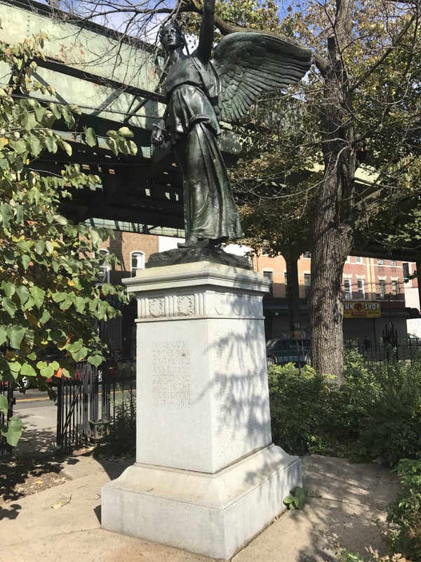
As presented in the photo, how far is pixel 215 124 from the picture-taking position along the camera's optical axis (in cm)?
468

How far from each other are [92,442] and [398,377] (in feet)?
18.2

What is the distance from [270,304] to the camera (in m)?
41.8

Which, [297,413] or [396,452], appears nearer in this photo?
[396,452]

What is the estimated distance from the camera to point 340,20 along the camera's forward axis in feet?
32.3

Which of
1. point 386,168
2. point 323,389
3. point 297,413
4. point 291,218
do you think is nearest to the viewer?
point 297,413

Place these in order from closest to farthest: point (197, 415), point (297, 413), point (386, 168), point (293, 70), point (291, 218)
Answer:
point (197, 415)
point (293, 70)
point (297, 413)
point (386, 168)
point (291, 218)

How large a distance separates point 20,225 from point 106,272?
97.0 ft

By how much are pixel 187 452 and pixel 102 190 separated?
56.7 ft

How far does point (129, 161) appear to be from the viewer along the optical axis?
55.0 feet

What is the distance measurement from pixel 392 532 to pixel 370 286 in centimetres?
5488

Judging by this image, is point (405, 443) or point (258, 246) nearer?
point (405, 443)

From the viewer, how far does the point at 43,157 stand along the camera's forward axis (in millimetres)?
13625

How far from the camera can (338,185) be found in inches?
385

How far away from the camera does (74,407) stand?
304 inches

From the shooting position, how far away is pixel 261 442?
4637 millimetres

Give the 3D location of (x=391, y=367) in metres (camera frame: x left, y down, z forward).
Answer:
(-3.40, 1.63, 8.35)

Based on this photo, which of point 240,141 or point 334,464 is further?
point 240,141

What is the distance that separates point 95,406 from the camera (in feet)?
26.2

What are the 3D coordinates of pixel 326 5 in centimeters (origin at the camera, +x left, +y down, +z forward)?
(-263, -624, 1008)

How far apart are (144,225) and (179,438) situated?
23.6 m

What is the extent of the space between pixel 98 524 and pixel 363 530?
2.42 m

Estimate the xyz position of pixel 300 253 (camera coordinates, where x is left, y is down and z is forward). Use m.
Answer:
(-4.31, -1.33, 21.30)
